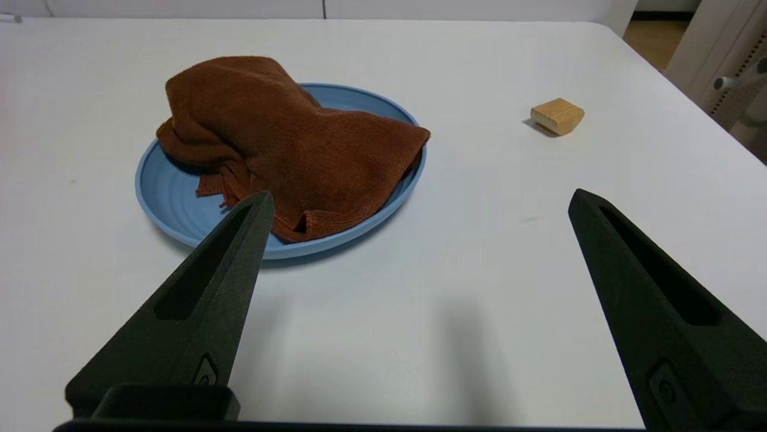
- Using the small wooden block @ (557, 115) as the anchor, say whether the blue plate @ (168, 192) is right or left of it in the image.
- Left
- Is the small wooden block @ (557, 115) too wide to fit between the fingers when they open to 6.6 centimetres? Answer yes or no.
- No
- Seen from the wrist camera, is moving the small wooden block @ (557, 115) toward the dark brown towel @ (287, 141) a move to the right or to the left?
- Left
